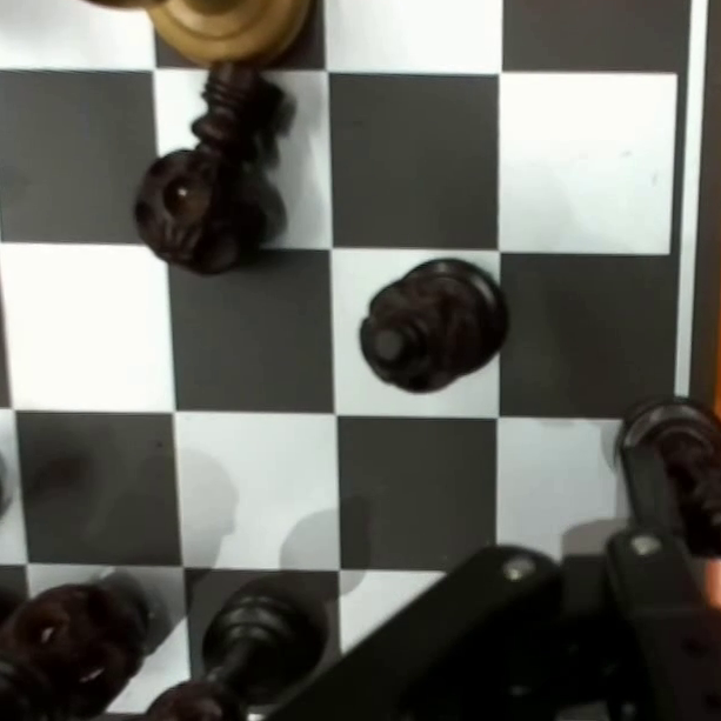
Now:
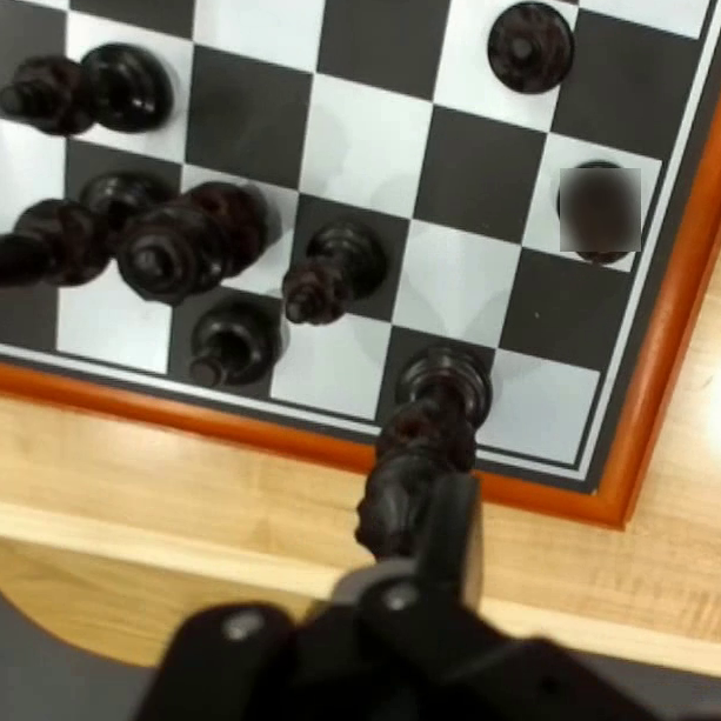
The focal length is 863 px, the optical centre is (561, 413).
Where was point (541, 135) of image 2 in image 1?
[489, 424]
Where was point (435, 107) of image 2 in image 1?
[340, 419]
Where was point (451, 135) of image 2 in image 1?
[368, 451]
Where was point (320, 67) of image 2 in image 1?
[180, 403]
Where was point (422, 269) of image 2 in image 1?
[369, 633]
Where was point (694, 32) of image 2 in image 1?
[662, 246]
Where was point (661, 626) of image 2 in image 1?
out of view
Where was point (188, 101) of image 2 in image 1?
[20, 484]
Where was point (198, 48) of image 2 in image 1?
[20, 415]
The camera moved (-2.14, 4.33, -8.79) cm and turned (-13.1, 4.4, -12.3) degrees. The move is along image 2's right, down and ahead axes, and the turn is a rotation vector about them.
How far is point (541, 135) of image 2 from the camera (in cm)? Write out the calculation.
Same point in image 1: (489, 424)
Lens distortion: small
With the camera's turn undone = (489, 424) rotated by (13.1, -4.4, 12.3) degrees = (440, 201)
Shift in x = 440 - 541 = -101 px
Pixels from centre = 440 - 561 = -121 px
Depth = (focal length * move right - pixels from centre * move ahead) / shift = (863 * (-2.14) - (-121) * (-8.79)) / (-101) = (-1846.82 - 1063.59) / (-101) = -2910.41 / (-101) = 28.8 cm
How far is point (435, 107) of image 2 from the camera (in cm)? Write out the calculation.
Same point in image 1: (340, 419)
Lens distortion: small
With the camera's turn undone = (340, 419) rotated by (13.1, -4.4, 12.3) degrees = (286, 160)
Shift in x = 286 - 435 = -149 px
Pixels from centre = 286 - 561 = -275 px
Depth = (focal length * move right - pixels from centre * move ahead) / shift = (863 * (-2.14) - (-275) * (-8.79)) / (-149) = (-1846.82 - 2417.25) / (-149) = -4264.07 / (-149) = 28.6 cm
